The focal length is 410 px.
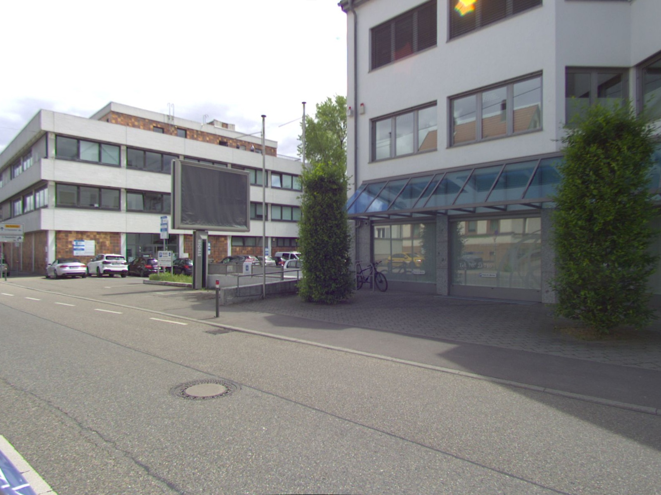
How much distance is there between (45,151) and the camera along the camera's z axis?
100 ft

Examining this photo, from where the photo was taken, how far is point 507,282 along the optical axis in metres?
11.9

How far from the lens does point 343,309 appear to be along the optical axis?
1062 centimetres

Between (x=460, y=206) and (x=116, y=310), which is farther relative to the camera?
(x=116, y=310)

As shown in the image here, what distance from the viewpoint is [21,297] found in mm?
15986

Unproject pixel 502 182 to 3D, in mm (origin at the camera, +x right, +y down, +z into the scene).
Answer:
(4800, -1772, 11684)

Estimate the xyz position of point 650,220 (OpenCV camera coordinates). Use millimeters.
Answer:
(4903, -409, 6511)

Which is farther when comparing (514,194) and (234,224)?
(234,224)

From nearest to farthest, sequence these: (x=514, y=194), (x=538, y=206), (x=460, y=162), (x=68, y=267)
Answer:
(x=538, y=206)
(x=514, y=194)
(x=460, y=162)
(x=68, y=267)

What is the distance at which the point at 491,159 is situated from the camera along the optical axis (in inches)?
468

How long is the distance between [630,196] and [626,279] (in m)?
1.28

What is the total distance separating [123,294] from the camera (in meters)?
16.5

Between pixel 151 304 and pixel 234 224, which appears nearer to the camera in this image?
pixel 151 304

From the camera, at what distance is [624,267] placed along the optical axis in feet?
22.7

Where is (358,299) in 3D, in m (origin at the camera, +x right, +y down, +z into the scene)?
(0.82, 1.49, 12.21)

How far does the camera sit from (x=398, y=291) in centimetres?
1384

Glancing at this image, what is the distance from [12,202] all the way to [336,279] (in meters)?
45.2

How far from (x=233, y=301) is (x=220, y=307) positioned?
0.46 metres

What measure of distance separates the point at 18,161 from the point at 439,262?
4393cm

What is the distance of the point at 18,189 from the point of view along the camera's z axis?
118 feet

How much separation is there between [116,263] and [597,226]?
29.0 metres

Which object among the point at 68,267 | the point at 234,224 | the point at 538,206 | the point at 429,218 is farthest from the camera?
the point at 68,267

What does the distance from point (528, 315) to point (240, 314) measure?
6639mm
